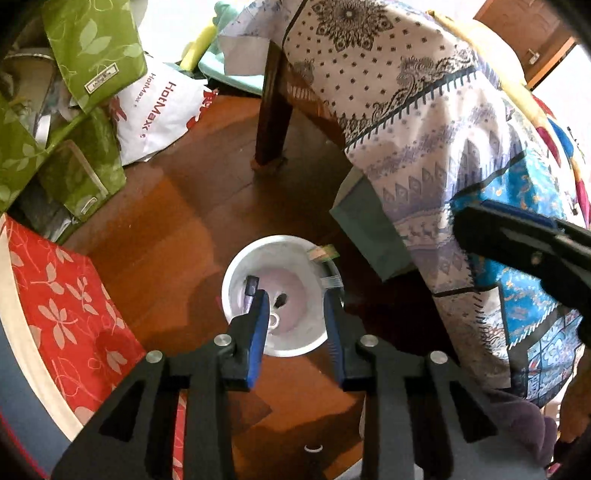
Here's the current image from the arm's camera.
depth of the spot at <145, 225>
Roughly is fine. 50 centimeters
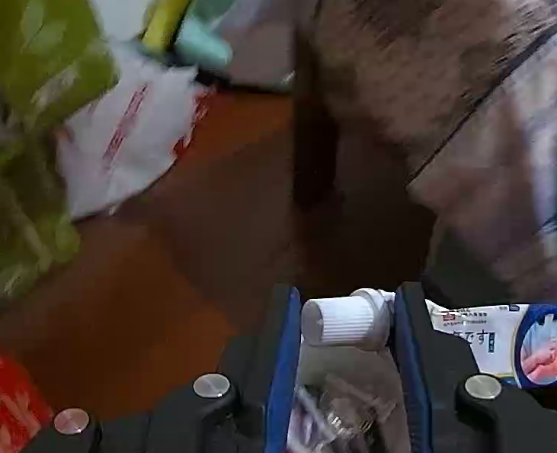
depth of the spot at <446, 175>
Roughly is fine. 37 centimeters
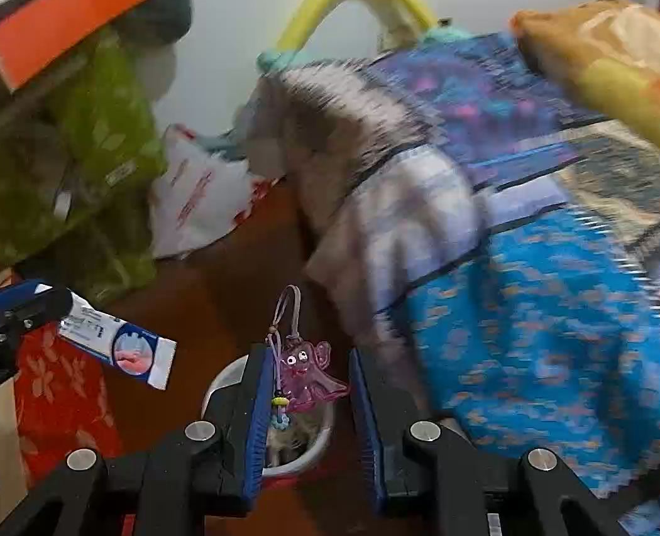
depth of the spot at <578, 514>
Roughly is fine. 5 centimeters
